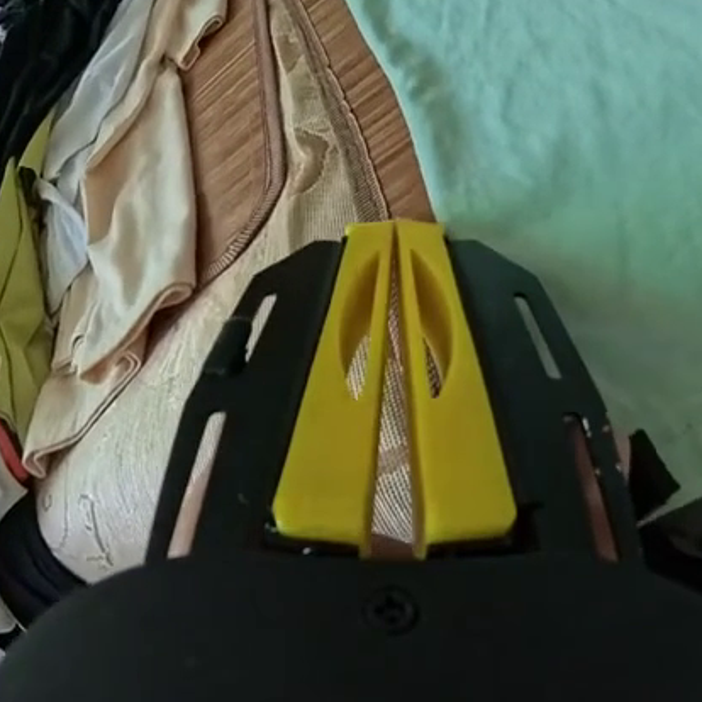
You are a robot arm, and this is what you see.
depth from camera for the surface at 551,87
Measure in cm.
Around 18 cm
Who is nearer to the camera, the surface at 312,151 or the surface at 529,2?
The surface at 529,2
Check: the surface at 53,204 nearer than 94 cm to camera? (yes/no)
Yes
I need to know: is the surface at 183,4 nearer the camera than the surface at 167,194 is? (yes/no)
No
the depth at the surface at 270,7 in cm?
Around 38 cm
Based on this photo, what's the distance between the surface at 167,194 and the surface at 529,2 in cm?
Around 31 cm
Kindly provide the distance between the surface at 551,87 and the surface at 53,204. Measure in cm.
Around 48 cm
